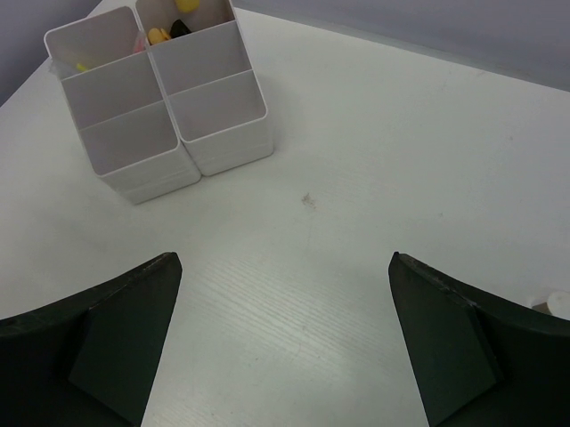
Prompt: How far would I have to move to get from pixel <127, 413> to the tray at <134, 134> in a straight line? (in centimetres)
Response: 32.7 cm

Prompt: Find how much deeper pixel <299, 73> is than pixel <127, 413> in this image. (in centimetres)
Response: 36.8 cm

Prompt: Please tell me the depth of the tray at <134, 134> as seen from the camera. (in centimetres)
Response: 37.5 cm

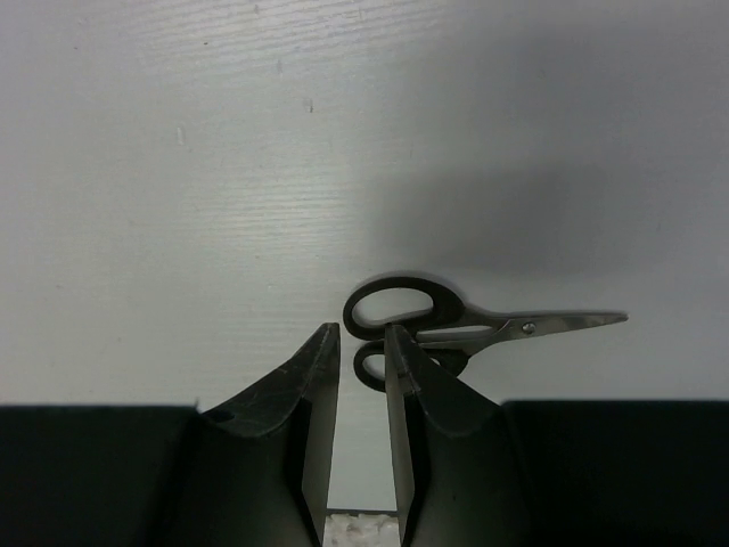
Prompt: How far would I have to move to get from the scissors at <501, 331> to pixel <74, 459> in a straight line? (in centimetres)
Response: 17.9 cm

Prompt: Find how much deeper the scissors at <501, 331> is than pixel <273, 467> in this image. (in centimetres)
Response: 12.3 cm

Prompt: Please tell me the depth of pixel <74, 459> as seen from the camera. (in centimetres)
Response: 3.2 cm

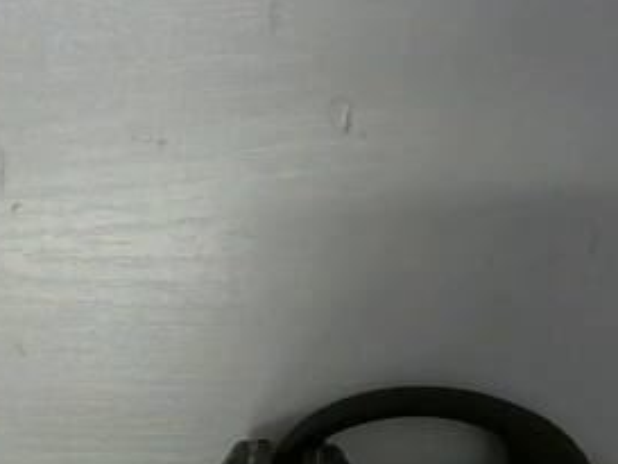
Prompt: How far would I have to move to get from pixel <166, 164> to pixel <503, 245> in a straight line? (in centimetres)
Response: 5.1 cm

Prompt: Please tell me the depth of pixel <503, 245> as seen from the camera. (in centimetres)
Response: 13.2 cm

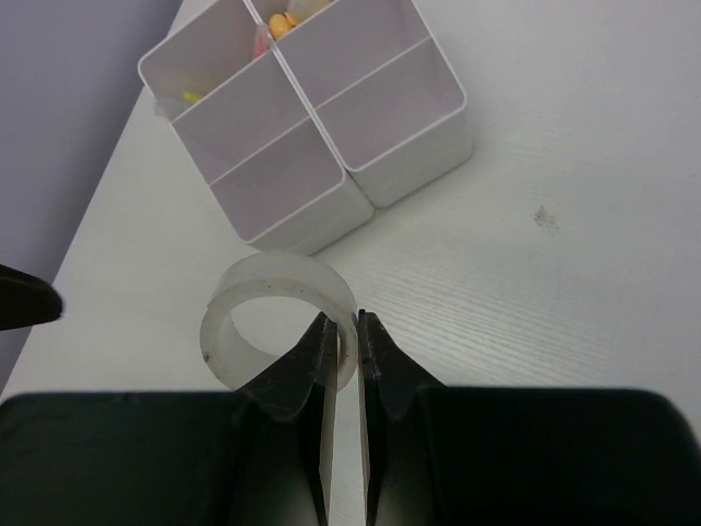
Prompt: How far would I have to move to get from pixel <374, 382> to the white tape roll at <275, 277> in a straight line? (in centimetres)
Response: 5.4 cm

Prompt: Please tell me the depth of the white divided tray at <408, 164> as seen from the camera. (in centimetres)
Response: 31.5 cm

